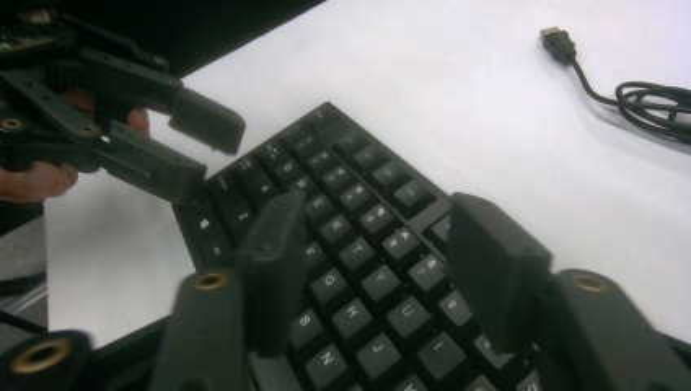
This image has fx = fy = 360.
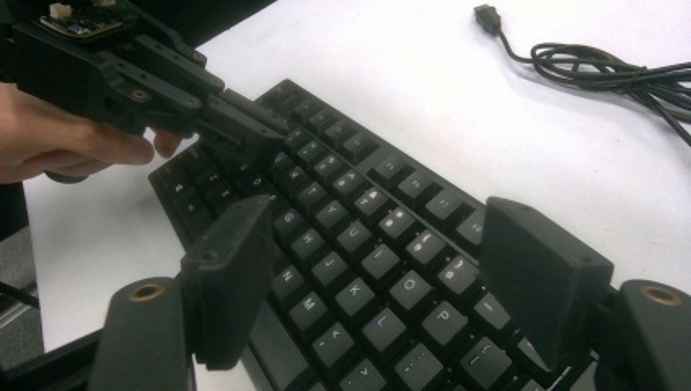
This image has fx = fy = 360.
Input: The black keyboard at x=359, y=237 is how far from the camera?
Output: approximately 16.9 cm
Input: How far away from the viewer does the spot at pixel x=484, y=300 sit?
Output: approximately 13.6 cm
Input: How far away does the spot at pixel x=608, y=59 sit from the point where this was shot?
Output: approximately 21.4 cm
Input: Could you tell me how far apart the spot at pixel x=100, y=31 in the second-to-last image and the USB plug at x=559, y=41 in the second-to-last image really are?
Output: approximately 29.4 cm
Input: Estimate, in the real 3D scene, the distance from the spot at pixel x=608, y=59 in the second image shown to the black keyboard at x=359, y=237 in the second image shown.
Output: approximately 19.1 cm
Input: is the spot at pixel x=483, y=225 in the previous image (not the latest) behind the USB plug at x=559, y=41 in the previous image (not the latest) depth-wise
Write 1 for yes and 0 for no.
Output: 0
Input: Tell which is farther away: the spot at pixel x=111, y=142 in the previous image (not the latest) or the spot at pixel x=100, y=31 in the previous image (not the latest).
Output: the spot at pixel x=100, y=31 in the previous image (not the latest)
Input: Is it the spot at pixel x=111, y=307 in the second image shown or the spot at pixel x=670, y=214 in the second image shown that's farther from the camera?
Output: the spot at pixel x=670, y=214 in the second image shown
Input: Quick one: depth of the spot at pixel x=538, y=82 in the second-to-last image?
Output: approximately 24.2 cm
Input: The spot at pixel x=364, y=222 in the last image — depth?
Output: approximately 17.9 cm
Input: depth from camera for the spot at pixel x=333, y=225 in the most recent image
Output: approximately 17.7 cm
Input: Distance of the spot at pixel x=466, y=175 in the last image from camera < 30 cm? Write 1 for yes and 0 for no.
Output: 1
